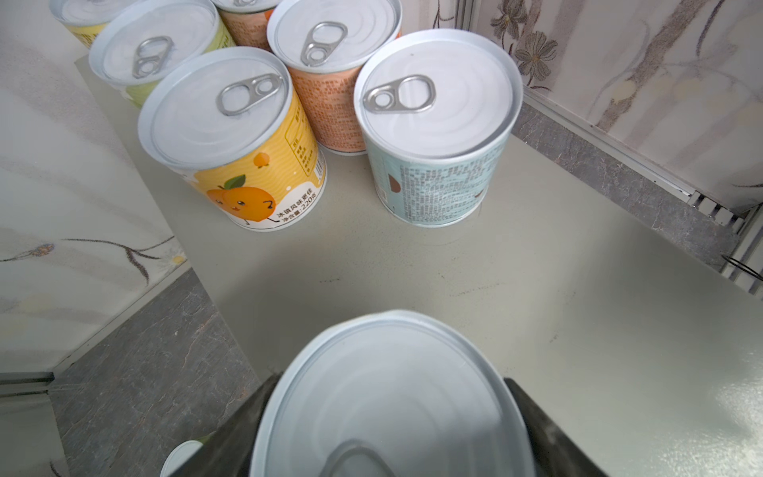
Q: Forward gap along the gripper's axis between gripper tips and the pink-orange can near <324, 35> in millimeters? Leave out the unit.
A: 116
Q: Tell me if the tool tip is pointed at the light blue can near <438, 86> with no more than 50 mm of miss.
A: no
Q: from the fingertips, is the yellow peach can near <223, 125> under 77 mm away
A: no
Q: Relative to the TCP, is the pink-orange can near <324, 35> off to the right?
A: no
